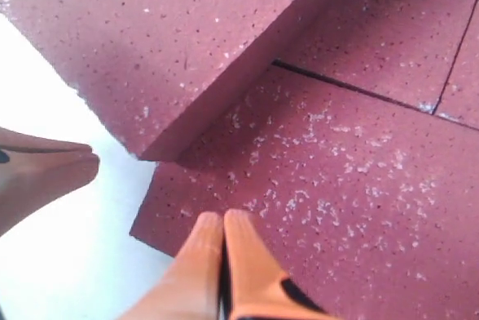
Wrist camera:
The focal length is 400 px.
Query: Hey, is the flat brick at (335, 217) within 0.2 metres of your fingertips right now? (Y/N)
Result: Y.
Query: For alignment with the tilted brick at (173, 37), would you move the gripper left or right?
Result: Left.
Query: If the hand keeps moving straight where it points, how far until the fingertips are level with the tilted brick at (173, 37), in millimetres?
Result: 80 millimetres.
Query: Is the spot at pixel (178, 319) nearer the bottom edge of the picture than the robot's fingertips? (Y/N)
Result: Y.
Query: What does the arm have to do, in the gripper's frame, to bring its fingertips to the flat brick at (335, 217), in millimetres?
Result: Right 56 millimetres; down 39 millimetres; forward 74 millimetres.
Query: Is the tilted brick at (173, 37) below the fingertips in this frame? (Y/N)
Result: N.
